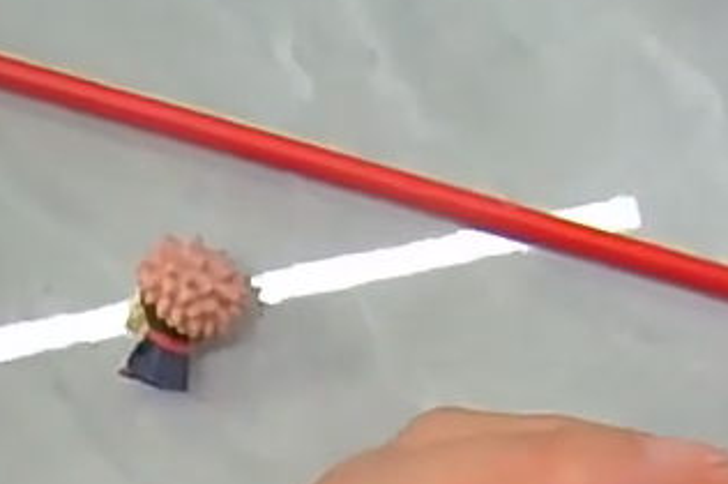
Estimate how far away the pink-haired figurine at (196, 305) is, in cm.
25.6
